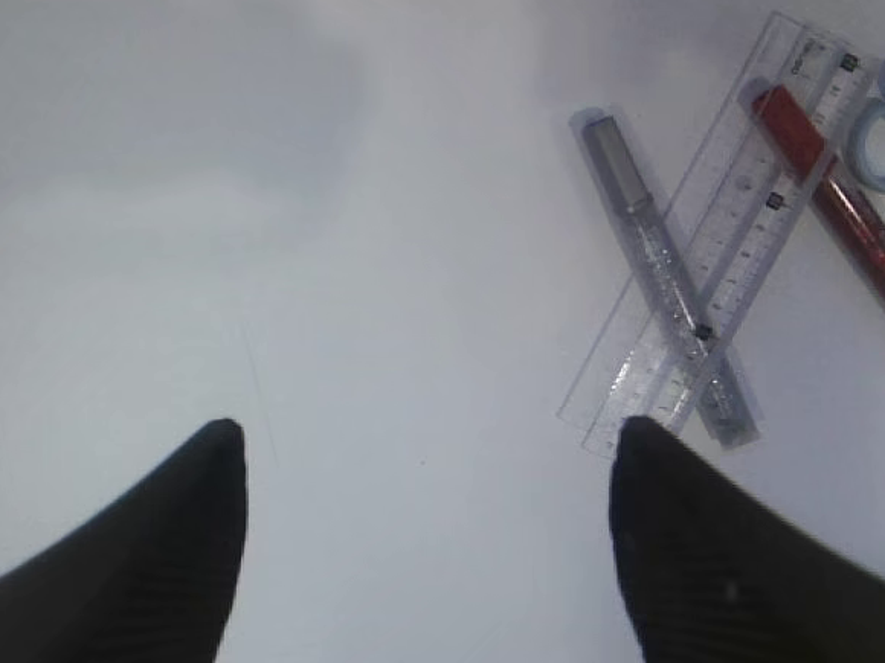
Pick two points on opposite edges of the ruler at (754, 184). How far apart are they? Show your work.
Real span ~ 16.6 cm
Endpoints: (610, 456), (833, 36)
Span in the image = sqrt((833 - 610)**2 + (456 - 36)**2) = 476 px
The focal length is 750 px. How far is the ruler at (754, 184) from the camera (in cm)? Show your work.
Depth = focal length * real span / span in the image = 750 * 16.6 / 476 = 26.2 cm
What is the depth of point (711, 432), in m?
0.281
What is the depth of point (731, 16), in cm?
25.6
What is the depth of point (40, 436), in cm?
27.0
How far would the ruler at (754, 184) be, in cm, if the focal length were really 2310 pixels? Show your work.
Depth = focal length * real span / span in the image = 2310 * 16.6 / 476 = 80.6 cm
